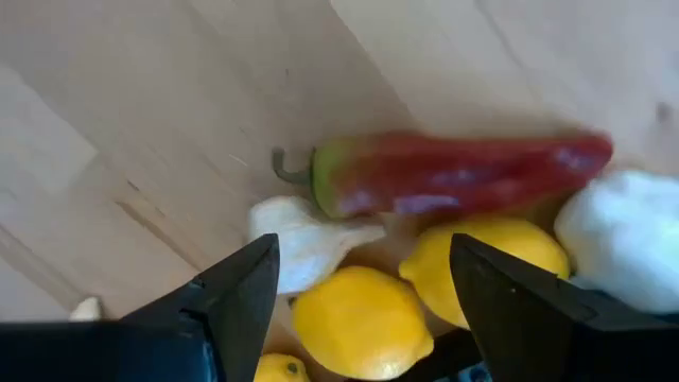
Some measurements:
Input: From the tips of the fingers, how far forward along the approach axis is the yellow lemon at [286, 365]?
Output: Around 6.0 cm to go.
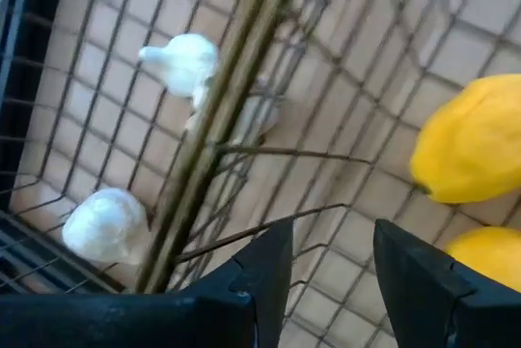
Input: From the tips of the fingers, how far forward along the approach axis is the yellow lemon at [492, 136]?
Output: Around 2.3 cm to go.
